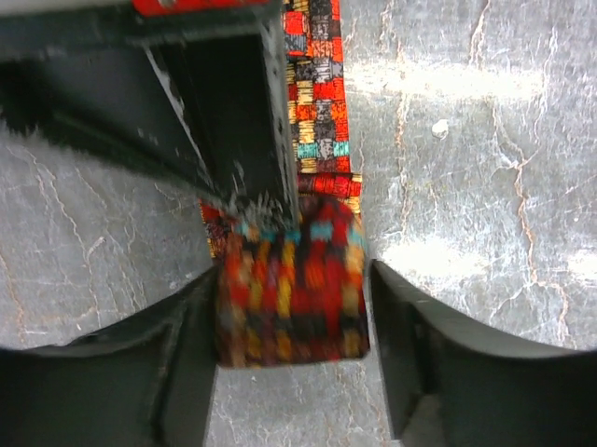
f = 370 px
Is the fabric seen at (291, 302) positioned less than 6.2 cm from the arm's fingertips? Yes
